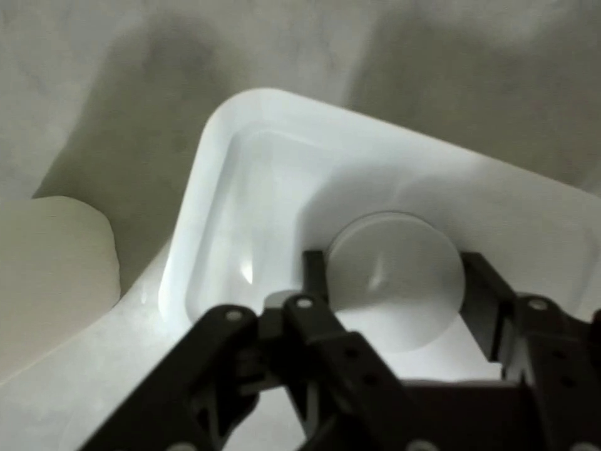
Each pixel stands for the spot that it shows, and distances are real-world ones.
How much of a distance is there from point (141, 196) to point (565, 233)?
29.1 centimetres

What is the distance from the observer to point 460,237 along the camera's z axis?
0.557 feet

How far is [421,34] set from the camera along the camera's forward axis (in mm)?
326

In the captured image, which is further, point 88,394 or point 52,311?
point 88,394

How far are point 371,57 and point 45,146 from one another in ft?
0.83

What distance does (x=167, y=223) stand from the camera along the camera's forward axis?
0.36 m

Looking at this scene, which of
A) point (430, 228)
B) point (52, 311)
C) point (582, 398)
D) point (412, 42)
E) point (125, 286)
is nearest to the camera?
point (582, 398)

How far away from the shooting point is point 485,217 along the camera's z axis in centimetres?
16.7

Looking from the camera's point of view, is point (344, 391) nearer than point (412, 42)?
Yes

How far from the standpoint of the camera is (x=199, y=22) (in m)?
0.34

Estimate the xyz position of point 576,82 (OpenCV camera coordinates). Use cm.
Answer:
(19.7, -10.1, 32.2)

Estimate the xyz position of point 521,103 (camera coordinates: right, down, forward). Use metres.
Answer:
(0.159, -0.088, 0.327)

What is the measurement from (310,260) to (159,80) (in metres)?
0.25

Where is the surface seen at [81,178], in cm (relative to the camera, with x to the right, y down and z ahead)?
(-16.8, -3.6, 35.8)

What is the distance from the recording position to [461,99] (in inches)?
12.96

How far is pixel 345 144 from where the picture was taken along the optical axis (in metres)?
0.16

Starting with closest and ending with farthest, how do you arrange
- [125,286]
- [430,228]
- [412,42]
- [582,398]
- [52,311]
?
[582,398]
[430,228]
[52,311]
[412,42]
[125,286]

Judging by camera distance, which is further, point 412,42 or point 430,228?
point 412,42

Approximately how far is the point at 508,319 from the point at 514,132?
0.24m

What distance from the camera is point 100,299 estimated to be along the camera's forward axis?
336mm

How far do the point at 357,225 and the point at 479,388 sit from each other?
7.6 cm

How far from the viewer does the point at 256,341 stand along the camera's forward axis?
11.6cm

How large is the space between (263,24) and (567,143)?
23.6 centimetres
